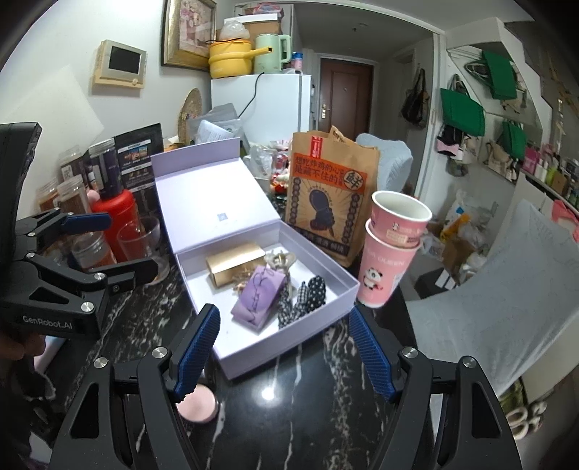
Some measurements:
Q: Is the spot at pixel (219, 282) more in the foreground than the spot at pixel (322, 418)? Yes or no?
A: No.
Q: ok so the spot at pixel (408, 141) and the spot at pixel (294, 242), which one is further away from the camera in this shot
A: spot at pixel (408, 141)
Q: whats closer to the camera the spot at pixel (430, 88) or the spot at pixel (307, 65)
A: spot at pixel (430, 88)
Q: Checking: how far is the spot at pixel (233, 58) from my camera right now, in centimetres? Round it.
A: 76
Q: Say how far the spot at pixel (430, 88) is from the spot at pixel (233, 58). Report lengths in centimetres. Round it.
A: 172
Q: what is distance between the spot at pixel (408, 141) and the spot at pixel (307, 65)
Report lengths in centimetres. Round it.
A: 210
